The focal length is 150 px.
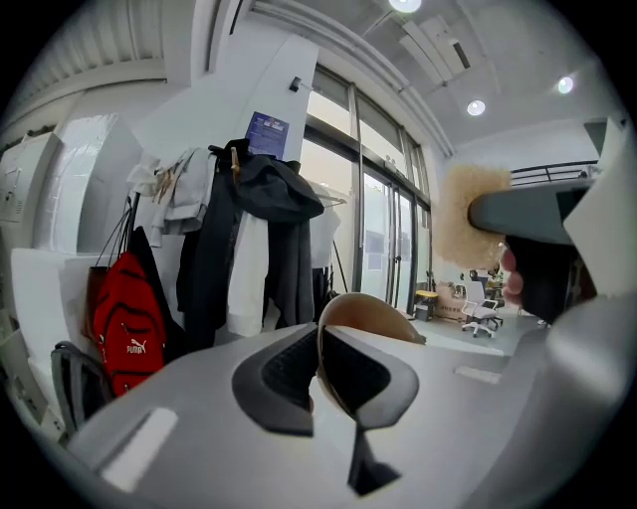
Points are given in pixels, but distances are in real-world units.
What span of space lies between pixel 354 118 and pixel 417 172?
2.394 metres

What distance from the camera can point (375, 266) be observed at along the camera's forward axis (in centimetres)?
207.9

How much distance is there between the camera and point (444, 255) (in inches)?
118.64

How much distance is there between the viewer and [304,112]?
110.6cm

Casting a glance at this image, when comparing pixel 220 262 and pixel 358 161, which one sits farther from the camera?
pixel 358 161

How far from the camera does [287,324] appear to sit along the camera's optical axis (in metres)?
0.607

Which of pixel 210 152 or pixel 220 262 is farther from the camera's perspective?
pixel 210 152

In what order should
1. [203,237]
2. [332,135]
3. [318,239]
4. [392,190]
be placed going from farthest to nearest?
[392,190]
[332,135]
[318,239]
[203,237]

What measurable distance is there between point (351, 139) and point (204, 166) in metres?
2.038

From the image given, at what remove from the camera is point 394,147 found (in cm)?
262.6

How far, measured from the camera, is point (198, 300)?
1.411 feet

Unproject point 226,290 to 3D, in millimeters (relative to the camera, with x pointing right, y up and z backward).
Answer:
(-321, -142, -479)

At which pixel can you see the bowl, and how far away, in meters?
(365, 310), 0.141 meters

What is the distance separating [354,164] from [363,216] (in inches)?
31.15

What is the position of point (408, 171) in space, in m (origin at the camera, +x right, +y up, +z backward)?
(2.093, 1.814, -2.834)

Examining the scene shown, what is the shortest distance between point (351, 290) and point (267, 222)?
152.8cm

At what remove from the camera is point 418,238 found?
9.043 ft

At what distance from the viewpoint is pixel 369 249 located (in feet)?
6.622
